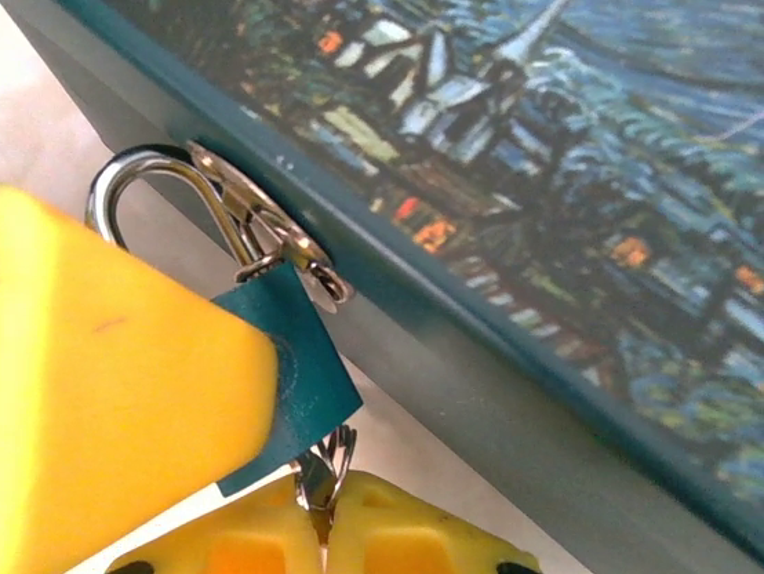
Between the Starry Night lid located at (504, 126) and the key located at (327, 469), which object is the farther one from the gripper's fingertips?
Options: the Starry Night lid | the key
the Starry Night lid
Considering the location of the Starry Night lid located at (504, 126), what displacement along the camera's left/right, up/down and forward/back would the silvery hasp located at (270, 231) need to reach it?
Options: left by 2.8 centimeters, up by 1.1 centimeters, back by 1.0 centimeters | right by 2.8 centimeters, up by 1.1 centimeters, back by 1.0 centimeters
right by 2.8 centimeters, up by 1.1 centimeters, back by 1.0 centimeters
